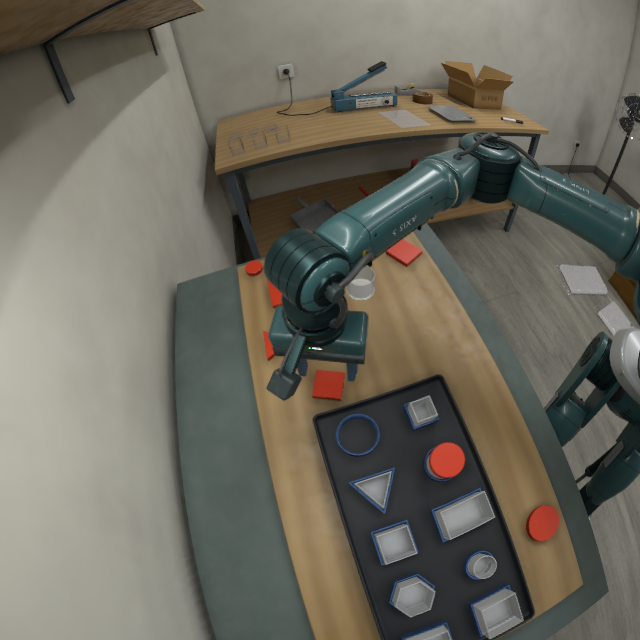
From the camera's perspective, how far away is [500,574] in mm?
288

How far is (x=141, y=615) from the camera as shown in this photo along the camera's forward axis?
0.676 feet

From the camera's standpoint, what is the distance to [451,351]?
511 millimetres

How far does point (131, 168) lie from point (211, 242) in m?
0.691

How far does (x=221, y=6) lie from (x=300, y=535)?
2.023 metres

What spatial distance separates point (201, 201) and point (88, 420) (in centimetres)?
112.6

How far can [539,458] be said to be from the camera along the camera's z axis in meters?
0.382

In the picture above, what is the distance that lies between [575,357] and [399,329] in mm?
1456

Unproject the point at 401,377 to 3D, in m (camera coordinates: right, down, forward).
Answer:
(0.133, 0.094, 0.496)

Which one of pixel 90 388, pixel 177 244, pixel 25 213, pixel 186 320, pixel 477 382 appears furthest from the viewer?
pixel 177 244

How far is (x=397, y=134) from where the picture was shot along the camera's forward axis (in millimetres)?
1149

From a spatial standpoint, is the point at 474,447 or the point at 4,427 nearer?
the point at 4,427

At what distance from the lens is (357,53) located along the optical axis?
52.98 inches

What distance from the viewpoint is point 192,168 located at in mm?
1139

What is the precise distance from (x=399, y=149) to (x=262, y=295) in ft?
6.151

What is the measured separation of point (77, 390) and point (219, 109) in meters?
1.754

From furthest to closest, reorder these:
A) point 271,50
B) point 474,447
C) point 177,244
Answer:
point 271,50
point 177,244
point 474,447

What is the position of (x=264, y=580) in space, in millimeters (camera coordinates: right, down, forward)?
(-80, 375, 341)

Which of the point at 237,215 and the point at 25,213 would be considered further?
the point at 237,215

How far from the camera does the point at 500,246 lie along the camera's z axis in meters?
1.794

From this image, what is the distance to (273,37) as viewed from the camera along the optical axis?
3.887 ft

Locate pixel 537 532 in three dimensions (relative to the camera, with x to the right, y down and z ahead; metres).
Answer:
(0.319, 0.312, 0.310)

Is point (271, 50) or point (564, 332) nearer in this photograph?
point (271, 50)
